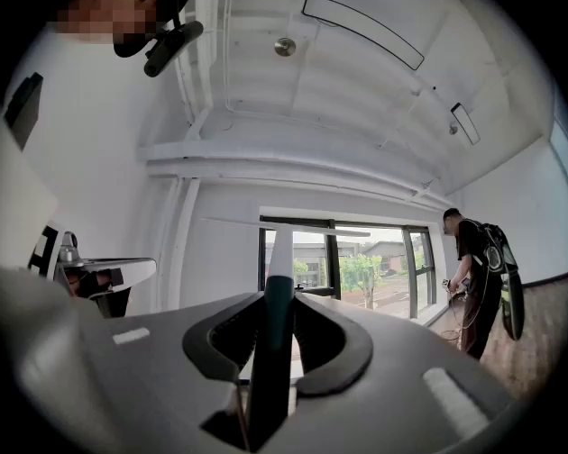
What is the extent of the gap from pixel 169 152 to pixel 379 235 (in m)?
2.858

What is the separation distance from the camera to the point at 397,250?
78.44 inches

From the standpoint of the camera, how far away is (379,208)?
1.640 meters

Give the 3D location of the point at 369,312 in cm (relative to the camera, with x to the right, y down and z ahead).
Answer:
(5.0, 5.1, 6.6)

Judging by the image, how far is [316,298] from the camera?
0.092 meters

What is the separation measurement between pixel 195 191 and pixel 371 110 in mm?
2601

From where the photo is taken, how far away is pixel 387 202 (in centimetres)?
170.9

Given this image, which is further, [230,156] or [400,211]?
[400,211]

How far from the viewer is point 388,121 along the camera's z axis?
154.1cm

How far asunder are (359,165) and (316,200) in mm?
570

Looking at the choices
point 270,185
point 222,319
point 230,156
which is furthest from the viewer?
point 270,185

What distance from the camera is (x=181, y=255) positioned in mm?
970

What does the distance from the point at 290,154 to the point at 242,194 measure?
0.654 meters

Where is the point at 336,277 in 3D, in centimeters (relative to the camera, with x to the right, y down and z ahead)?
(64.2, 62.1, 154.9)

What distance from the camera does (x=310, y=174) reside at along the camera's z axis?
1199 mm

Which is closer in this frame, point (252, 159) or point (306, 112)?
point (252, 159)

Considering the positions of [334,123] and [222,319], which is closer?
[222,319]

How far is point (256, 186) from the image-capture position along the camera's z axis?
1.408 metres

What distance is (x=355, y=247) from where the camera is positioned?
72.79 inches

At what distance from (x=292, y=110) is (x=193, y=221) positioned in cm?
199.6

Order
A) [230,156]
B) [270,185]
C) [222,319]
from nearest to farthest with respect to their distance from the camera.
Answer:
[222,319]
[230,156]
[270,185]

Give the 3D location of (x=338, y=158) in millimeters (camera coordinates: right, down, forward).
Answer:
(477, -601, 1071)

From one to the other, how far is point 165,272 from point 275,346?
1.337 meters
